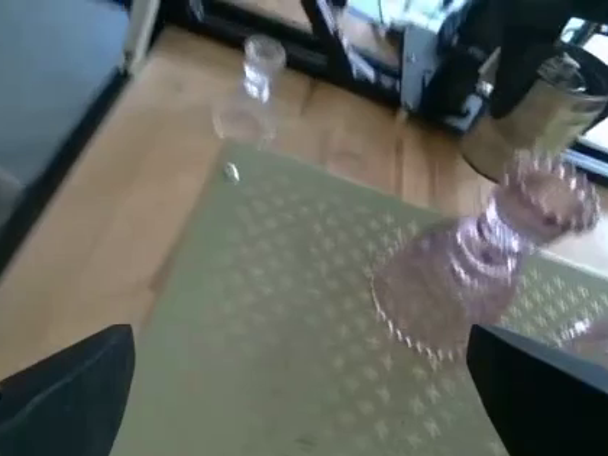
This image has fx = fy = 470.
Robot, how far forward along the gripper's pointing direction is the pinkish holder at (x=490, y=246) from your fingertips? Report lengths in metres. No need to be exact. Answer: 0.09 metres.
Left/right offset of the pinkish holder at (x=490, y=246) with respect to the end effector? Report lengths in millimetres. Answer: Approximately 84 millimetres to the right.
